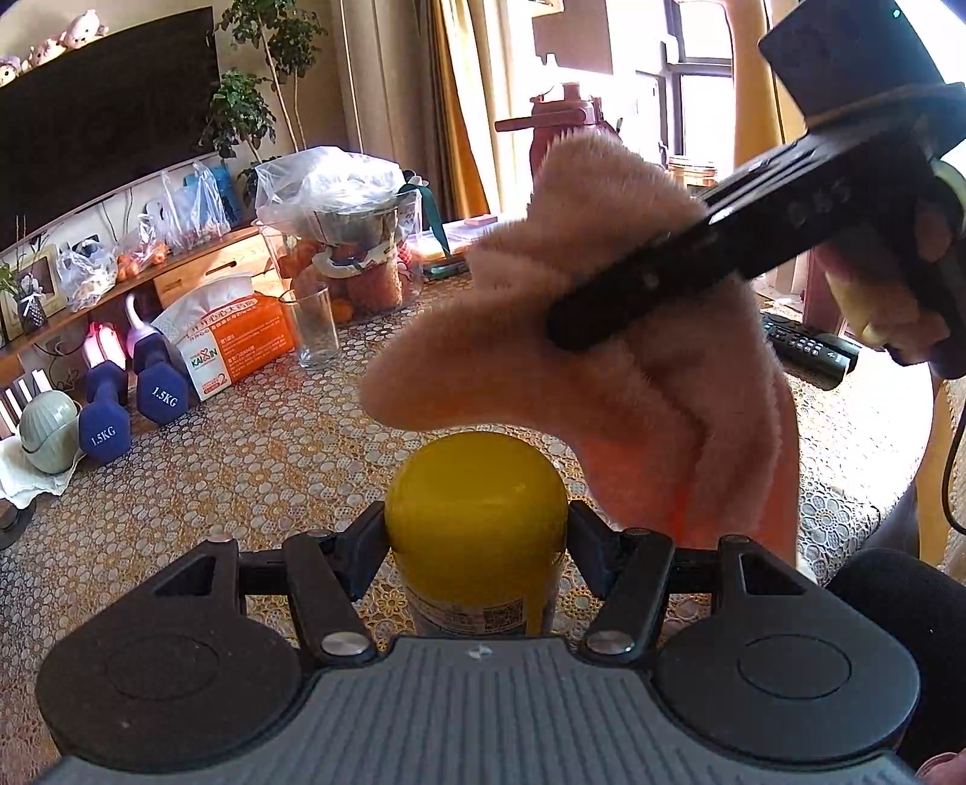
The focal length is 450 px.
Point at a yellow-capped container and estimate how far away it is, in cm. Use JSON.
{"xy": [477, 502], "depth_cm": 11.9}
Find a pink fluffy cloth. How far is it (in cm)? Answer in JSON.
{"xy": [675, 418], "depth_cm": 14.8}
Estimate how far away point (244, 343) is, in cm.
43.2
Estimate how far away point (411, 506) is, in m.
0.121
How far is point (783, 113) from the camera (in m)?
0.715
